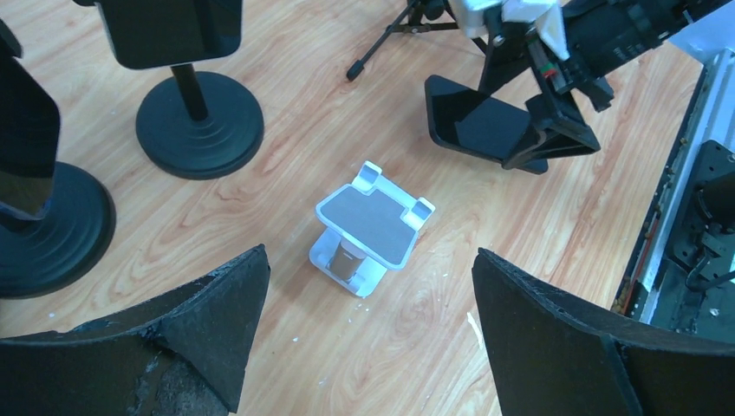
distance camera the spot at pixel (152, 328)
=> 72 millimeters, roughly.
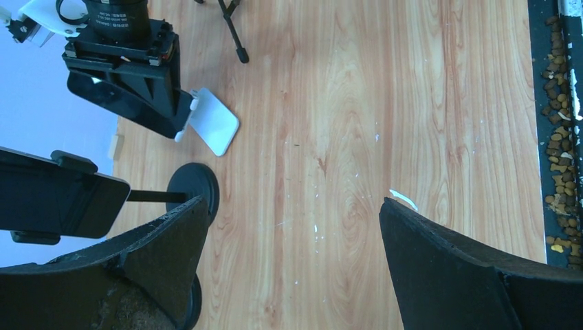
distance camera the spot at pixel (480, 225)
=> 262 millimeters, roughly.
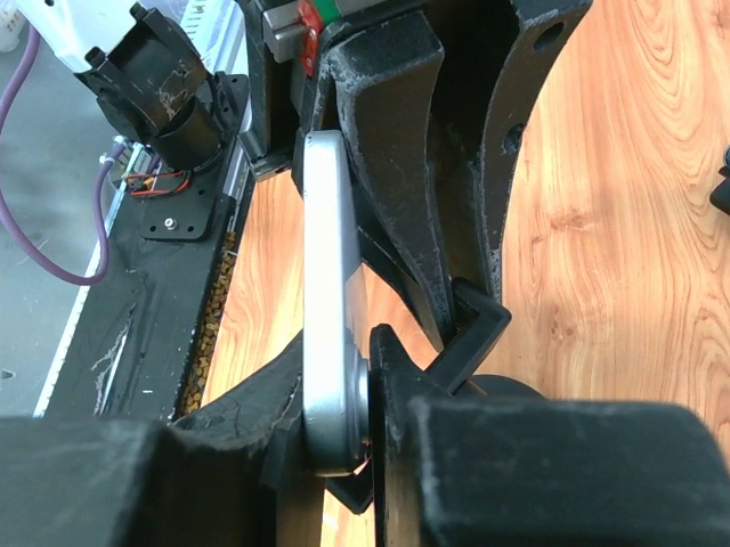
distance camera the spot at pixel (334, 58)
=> 91 millimeters, roughly.
